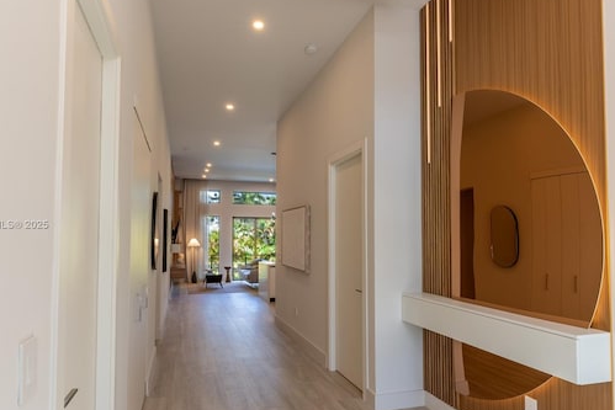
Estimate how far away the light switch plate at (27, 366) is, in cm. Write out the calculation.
Opposite edges: (27, 336), (26, 402)
Real span ≈ 14.2 cm
Span in pixels = √((27 − 26)² + (402 − 336)²) = 66 px
Focal length ≈ 370 px
Depth = focal length × real span ÷ span in pixels = 370 × 14.2 ÷ 66 = 79.6 cm
